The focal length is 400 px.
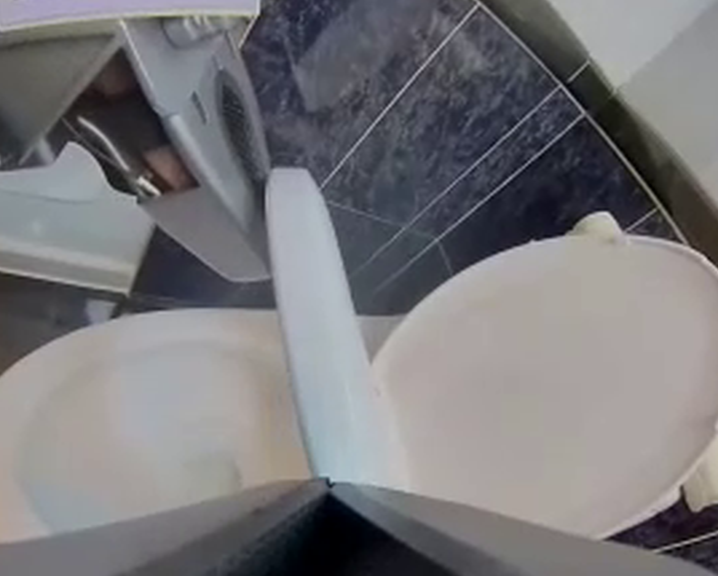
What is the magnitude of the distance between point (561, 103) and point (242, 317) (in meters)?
0.638

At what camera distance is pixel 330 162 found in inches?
25.39

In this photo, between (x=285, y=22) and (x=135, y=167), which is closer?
(x=135, y=167)

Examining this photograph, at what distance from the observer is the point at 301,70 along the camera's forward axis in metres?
0.492

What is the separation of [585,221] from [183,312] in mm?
589

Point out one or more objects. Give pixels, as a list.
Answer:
- seat [76,413]

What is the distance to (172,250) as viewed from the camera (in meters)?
0.727

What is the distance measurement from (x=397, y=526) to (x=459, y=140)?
679 millimetres

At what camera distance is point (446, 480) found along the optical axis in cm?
48.4

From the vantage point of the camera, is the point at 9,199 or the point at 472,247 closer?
the point at 9,199

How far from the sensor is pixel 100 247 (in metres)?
0.710

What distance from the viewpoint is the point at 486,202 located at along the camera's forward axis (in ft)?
2.719

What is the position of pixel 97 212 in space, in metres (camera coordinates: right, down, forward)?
(-0.466, -0.134, 0.633)

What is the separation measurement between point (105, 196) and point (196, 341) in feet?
1.104

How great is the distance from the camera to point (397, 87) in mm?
547

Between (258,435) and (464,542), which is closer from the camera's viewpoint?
(464,542)

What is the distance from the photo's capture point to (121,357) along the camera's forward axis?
0.430 m

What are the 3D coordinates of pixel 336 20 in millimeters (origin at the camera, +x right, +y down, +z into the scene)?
(-24, -330, 441)
